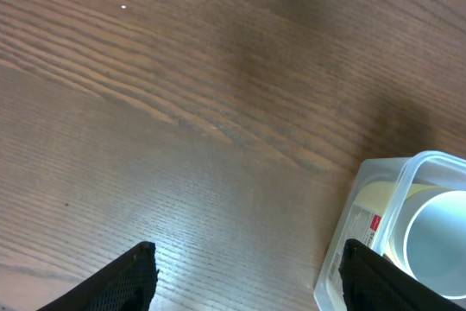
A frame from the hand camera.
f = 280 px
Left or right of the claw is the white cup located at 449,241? Right.
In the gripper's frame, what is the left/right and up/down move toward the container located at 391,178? Right by 120 mm, down by 43 mm.
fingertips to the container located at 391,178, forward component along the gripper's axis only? Approx. 123 mm.
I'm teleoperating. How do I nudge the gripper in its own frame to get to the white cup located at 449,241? Right by 173 mm, down by 94 mm, forward by 107 mm.
